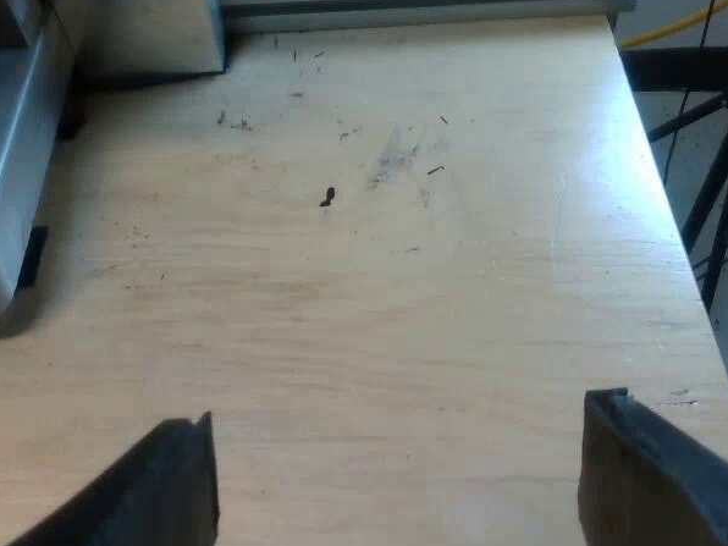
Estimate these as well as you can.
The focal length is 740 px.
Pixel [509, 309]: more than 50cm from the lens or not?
Nope
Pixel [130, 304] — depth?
~33.9cm
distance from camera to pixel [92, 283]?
~34.7cm
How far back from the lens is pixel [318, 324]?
~32.7cm
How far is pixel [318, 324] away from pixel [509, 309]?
~8.5cm
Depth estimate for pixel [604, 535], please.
~10.6cm
